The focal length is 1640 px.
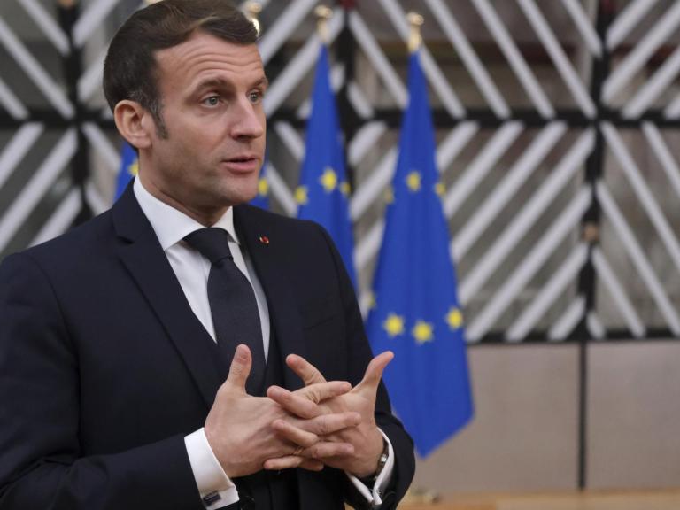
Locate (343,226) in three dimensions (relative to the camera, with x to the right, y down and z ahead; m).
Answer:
(0.02, -0.11, 6.36)

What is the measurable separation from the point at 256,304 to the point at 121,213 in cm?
23

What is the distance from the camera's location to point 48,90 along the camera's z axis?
7.26 meters

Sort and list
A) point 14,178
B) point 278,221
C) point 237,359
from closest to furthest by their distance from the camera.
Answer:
point 237,359
point 278,221
point 14,178

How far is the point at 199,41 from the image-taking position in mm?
2205

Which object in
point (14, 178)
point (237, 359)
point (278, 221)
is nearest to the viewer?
point (237, 359)

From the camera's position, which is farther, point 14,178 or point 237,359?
point 14,178

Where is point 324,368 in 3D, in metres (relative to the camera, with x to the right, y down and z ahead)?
(-0.02, 0.16, 2.36)

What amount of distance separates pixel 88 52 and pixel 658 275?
2902 mm

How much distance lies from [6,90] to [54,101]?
21 centimetres

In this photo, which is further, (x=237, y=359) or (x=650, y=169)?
(x=650, y=169)

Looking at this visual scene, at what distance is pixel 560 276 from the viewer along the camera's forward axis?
781 cm

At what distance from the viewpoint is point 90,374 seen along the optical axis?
2071mm

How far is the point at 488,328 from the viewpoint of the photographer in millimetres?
7806

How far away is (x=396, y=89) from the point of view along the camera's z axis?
7482 mm

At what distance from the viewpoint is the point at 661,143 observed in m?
7.78

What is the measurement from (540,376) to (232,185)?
5.69 metres

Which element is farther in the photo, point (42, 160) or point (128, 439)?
point (42, 160)

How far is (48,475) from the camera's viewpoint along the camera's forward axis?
1977 millimetres

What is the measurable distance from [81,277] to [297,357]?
307 mm

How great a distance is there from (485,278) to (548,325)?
1.35 ft

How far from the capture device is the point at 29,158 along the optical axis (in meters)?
7.32

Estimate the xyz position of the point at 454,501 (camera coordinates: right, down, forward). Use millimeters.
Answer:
(519, 1117, 7446)
